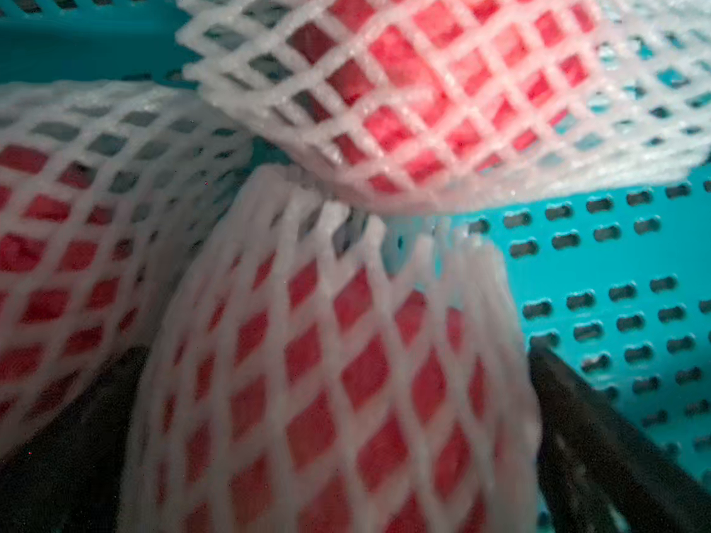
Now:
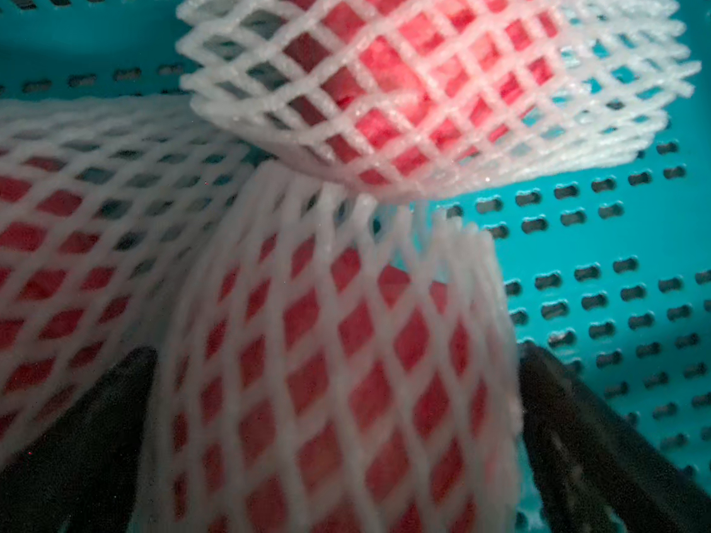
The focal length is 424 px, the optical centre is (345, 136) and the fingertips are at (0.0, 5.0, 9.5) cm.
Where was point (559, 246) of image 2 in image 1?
[592, 263]
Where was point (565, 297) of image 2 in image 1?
[599, 317]
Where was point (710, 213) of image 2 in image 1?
out of view
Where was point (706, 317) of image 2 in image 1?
out of view
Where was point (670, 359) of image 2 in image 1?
out of view
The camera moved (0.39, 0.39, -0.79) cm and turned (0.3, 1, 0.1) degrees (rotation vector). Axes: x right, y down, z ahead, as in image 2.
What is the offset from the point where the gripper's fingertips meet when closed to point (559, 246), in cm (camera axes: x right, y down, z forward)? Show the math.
In image 1: (592, 263)
Lens distortion: small
Corrected for the turn = (592, 263) rotated by (-0.3, -1, -0.1) degrees = (583, 264)
Parallax in x = 583 − 559 = 24 px
Pixels from centre = 583 − 345 = 238 px
Depth = (focal length × move right − pixels from centre × move ahead) / parallax = (424 × 0.39 − 238 × (-0.79)) / 24 = (165.36 − (-188.02)) / 24 = 353.38 / 24 = 14.7 cm
Right of the camera ≈ 7.4 cm
Down from the camera ≈ 3.6 cm
Offset = (right, down, depth) − fingertips = (7.4, 3.6, 14.7) − (0.0, 5.0, 9.5) = (7.4, -1.4, 5.2) cm
Between the fingers? no
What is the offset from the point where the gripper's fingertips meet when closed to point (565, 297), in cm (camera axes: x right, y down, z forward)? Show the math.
In image 1: (599, 317)
Lens distortion: small
Corrected for the turn = (599, 317) rotated by (-0.3, -1, -0.1) degrees = (590, 317)
Parallax in x = 590 − 565 = 25 px
Pixels from centre = 590 − 345 = 245 px
Depth = (focal length × move right − pixels from centre × move ahead) / parallax = (424 × 0.39 − 245 × (-0.79)) / 25 = (165.36 − (-193.55)) / 25 = 358.91 / 25 = 14.4 cm
Right of the camera ≈ 7.5 cm
Down from the camera ≈ 5.1 cm
Offset = (right, down, depth) − fingertips = (7.5, 5.1, 14.4) − (0.0, 5.0, 9.5) = (7.5, 0.1, 4.9) cm
Between the fingers? no
